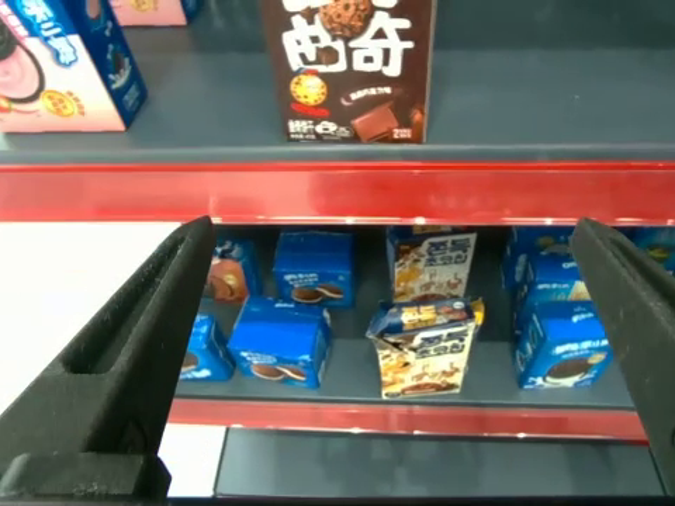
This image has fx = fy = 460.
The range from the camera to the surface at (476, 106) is 29.7cm.
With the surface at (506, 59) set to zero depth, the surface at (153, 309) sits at -23.7cm.
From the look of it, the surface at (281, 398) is 56.8cm from the camera.
